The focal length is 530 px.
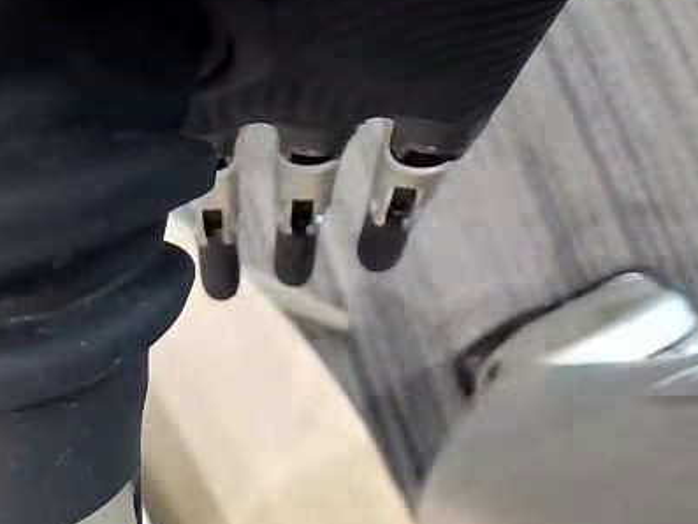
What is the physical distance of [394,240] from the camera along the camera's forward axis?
179mm

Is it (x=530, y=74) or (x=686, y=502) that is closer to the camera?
(x=686, y=502)

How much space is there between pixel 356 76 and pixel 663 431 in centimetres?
14.7

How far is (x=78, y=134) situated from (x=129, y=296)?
0.057 feet

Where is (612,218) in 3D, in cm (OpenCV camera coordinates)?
(25.1, -3.8, 56.3)

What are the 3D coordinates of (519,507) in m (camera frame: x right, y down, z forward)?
(0.040, 0.058, 0.125)

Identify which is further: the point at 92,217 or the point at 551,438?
the point at 551,438

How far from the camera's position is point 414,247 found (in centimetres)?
60.7

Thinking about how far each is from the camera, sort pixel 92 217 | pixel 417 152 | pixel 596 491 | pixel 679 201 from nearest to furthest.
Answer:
pixel 92 217, pixel 417 152, pixel 596 491, pixel 679 201

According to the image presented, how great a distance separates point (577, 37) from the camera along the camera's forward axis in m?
0.606

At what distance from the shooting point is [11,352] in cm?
4.8

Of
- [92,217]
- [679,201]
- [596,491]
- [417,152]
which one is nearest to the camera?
[92,217]

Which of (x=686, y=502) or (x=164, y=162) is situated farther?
(x=686, y=502)

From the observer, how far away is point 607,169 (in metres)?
0.574

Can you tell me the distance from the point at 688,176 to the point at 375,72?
0.577m

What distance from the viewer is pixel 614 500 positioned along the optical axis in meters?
0.149

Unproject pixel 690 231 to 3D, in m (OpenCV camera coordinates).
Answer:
(0.312, -0.025, 0.545)

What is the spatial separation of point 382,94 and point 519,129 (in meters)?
0.564

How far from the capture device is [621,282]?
1.798 ft

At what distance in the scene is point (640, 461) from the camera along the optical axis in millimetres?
156

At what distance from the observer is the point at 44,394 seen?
5.0 cm

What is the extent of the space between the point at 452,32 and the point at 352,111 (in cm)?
1.7

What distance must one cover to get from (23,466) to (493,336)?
1.801 ft
